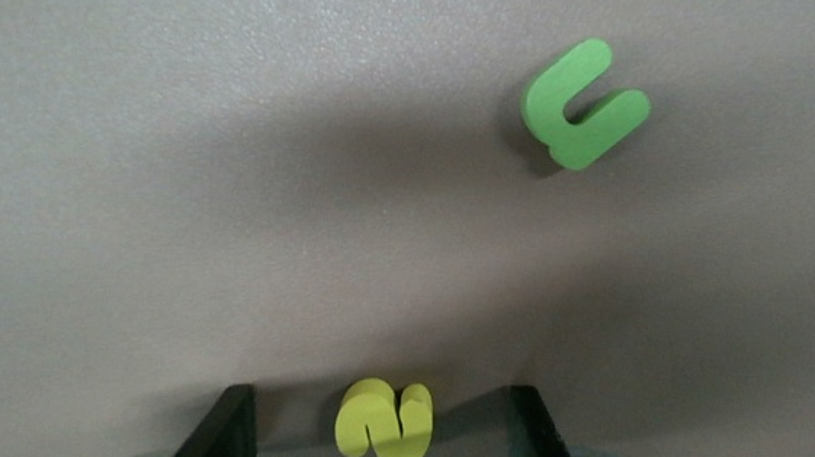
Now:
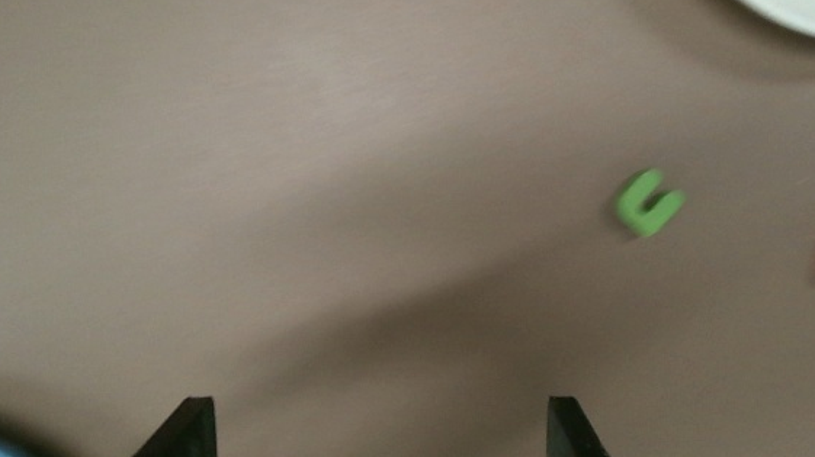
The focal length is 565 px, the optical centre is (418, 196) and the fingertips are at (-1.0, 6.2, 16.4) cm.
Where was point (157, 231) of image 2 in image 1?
out of view
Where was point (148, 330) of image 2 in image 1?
out of view
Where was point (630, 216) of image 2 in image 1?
[549, 127]
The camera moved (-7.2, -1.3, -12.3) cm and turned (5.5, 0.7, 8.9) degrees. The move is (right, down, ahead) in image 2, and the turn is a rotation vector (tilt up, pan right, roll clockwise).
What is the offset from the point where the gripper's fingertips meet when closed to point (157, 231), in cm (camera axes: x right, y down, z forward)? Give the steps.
In image 1: out of view, so can't triangulate
Depth ≈ 25.2 cm
Right of the camera = (x − centre x) × depth / focal length = (157 − 418) × 25.2 / 565 = -11.6 cm
Down from the camera = (y − centre y) × depth / focal length = (231 − 196) × 25.2 / 565 = 1.6 cm
From the fingertips = (right, down, depth) − fingertips = (-11.6, 1.6, 25.2) − (-1.0, 6.2, 16.4) = (-10.6, -4.6, 8.8) cm
Between the fingers? no
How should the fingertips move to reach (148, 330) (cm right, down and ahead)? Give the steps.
In image 1: out of view, so can't triangulate
Depth ≈ 25.6 cm
Right of the camera = (x − centre x) × depth / focal length = (148 − 418) × 25.6 / 565 = -12.2 cm
Down from the camera = (y − centre y) × depth / focal length = (330 − 196) × 25.6 / 565 = 6.1 cm
From the fingertips = (right, down, depth) − fingertips = (-12.2, 6.1, 25.6) − (-1.0, 6.2, 16.4) = (-11.2, -0.1, 9.2) cm
Between the fingers? no
